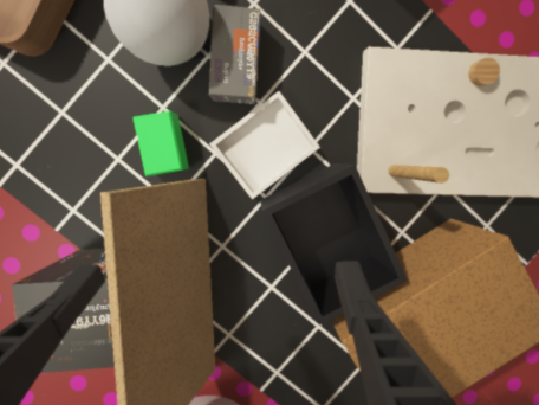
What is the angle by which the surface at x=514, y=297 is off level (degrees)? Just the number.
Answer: 0
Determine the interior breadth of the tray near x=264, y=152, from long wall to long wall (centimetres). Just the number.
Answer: 5
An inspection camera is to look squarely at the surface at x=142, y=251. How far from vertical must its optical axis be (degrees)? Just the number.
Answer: 66
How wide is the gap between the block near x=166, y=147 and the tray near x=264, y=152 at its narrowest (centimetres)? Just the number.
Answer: 2
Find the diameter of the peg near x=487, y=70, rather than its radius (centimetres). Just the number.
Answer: 2
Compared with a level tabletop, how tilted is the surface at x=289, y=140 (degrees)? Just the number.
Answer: 0
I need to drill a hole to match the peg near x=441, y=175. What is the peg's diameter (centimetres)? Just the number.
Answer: 1
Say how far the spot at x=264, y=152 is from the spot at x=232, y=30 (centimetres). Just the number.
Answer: 9
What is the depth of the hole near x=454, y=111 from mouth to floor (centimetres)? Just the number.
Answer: 1
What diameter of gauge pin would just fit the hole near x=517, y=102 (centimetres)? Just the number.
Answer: 2
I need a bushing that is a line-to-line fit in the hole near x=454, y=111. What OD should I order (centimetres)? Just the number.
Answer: 2
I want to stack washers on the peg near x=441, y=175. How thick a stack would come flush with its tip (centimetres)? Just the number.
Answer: 6
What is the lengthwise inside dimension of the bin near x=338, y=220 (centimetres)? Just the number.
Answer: 8
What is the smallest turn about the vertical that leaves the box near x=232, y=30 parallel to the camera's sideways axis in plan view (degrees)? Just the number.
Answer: 86
